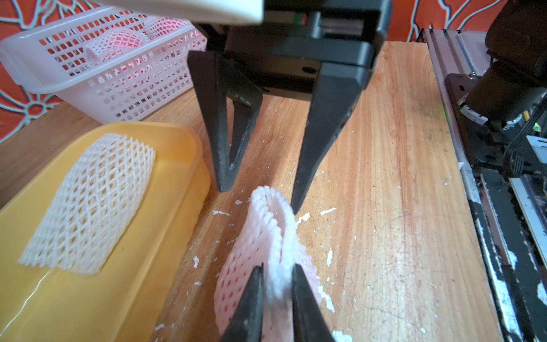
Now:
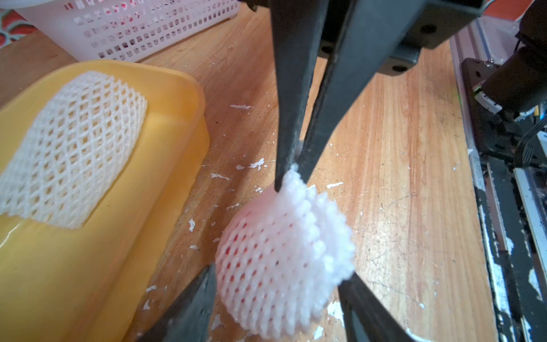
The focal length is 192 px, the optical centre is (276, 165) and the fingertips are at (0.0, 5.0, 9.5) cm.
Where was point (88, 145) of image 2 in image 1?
[105, 197]
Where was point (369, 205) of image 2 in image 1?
[362, 228]
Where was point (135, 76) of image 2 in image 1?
[144, 132]
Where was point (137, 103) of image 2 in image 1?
[147, 155]
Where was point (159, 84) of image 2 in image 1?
[163, 136]
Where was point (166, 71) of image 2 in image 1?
[167, 125]
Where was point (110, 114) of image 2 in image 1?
[124, 168]
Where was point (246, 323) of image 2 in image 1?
out of view
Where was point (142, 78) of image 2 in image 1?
[149, 133]
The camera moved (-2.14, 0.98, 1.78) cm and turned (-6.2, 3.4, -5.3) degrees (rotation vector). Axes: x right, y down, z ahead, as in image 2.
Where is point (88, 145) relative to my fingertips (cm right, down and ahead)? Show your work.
In image 1: (105, 197)
Lens distortion: small, but non-square pixels can throw off triangulation
Depth by eye ~ 16.6 cm
Right of the camera = (x - centre x) * depth / focal length = (88 - 276) * 16.6 / 192 = -16.3 cm
Down from the camera = (y - centre y) * depth / focal length = (145 - 165) * 16.6 / 192 = -1.7 cm
From the fingertips = (right, down, depth) - fingertips = (-16.3, -1.7, 16.6) - (0.0, 5.0, 9.5) = (-16.3, -6.7, 7.1) cm
Between the fingers? no
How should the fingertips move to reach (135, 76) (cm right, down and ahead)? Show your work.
In image 1: (144, 132)
Lens distortion: small, but non-square pixels can throw off triangulation
Depth by eye ~ 20.2 cm
Right of the camera ~ -14.9 cm
Down from the camera ~ -8.8 cm
From the fingertips = (right, down, depth) - fingertips = (-14.9, -8.8, 20.2) - (0.0, 5.0, 9.5) = (-14.9, -13.8, 10.7) cm
Between the fingers? no
